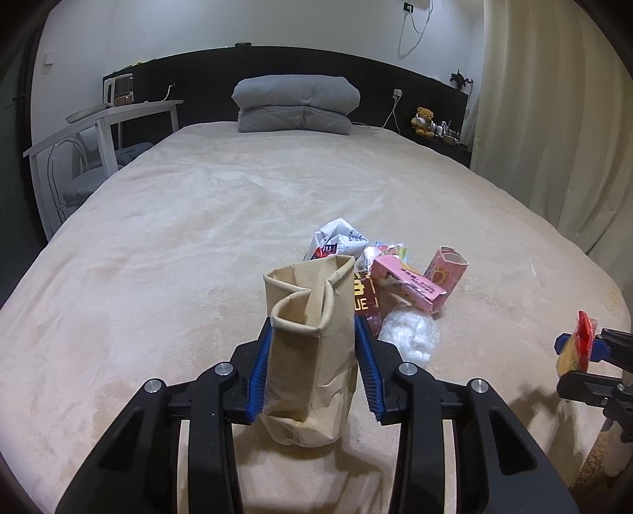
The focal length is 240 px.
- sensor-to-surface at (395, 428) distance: 0.13 m
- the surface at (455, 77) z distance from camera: 1.48 m
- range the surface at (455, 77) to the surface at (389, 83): 0.78 m
